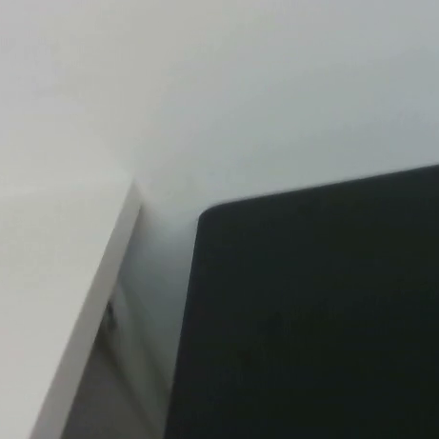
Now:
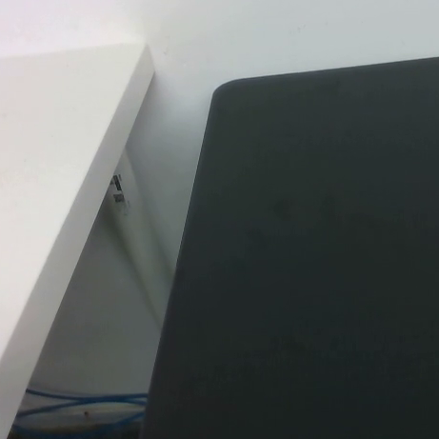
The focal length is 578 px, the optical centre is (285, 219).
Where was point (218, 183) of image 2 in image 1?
[209, 308]
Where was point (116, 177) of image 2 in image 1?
[110, 304]
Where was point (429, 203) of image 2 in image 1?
[414, 314]
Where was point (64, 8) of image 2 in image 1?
[55, 151]
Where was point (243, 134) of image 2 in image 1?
[230, 257]
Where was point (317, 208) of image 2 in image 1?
[307, 327]
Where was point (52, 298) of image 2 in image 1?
out of view
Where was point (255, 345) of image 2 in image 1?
out of view
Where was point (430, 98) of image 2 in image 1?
[405, 208]
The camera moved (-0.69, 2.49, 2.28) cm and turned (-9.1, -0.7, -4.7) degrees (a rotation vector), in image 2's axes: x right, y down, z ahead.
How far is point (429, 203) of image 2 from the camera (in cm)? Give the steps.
Match in image 1: (414, 314)
Lens distortion: small
Corrected for the turn = (414, 314) rotated by (9.1, 0.7, 4.7) degrees = (415, 232)
Shift in y = 232 − 203 = 29 px
Pixels from centre = 232 − 219 = 13 px
Depth = (focal length × move down − pixels from centre × move ahead) / shift = (578 × 2.49 − 13 × 2.28) / 29 = (1439.22 − 29.64) / 29 = 1409.58 / 29 = 48.6 cm
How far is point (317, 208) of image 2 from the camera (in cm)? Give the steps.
Match in image 1: (307, 327)
Lens distortion: small
Corrected for the turn = (307, 327) rotated by (9.1, 0.7, 4.7) degrees = (309, 236)
Shift in y = 236 − 208 = 28 px
Pixels from centre = 236 − 219 = 17 px
Depth = (focal length × move down − pixels from centre × move ahead) / shift = (578 × 2.49 − 17 × 2.28) / 28 = (1439.22 − 38.76) / 28 = 1400.46 / 28 = 50.0 cm
